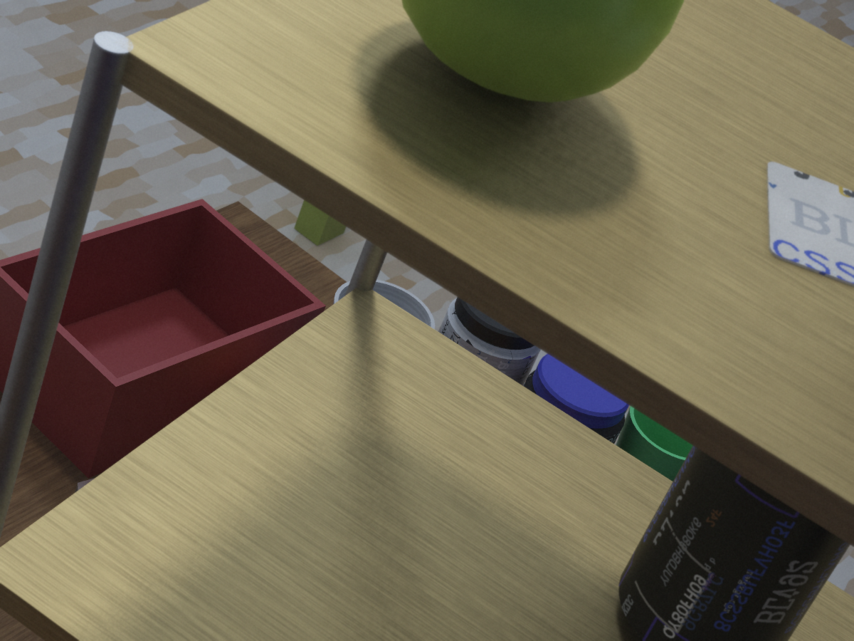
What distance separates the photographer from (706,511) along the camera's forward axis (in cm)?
63.0

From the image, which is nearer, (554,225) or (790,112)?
(554,225)

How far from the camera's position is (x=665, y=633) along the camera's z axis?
655 millimetres

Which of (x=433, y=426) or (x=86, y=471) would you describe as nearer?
(x=433, y=426)

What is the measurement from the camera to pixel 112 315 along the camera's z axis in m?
1.379

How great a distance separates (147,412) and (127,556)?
2.065 ft

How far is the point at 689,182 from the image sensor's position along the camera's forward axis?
20.76 inches

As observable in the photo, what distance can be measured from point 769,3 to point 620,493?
20.5 centimetres

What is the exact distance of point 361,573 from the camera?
65.1 centimetres

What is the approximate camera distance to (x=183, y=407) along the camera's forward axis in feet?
4.184

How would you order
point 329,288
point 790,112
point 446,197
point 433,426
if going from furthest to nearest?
1. point 329,288
2. point 433,426
3. point 790,112
4. point 446,197

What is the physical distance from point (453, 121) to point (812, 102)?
0.486 ft

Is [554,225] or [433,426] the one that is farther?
[433,426]

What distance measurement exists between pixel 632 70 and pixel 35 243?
2584mm

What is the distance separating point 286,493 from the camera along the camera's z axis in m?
0.671

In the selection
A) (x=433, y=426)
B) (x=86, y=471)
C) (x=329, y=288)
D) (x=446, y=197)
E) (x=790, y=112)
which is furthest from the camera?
(x=329, y=288)

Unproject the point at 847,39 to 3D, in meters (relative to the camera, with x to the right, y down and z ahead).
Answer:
(1.103, -0.735, 4.814)

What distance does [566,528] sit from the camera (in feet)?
2.324

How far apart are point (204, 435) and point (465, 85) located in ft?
0.690

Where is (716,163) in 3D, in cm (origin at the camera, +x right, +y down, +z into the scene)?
(8.5, -4.6, 54.2)

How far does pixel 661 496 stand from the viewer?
74.3 centimetres

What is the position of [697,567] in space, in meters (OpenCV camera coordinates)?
(0.094, 0.086, 0.638)

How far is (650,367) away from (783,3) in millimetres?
4580
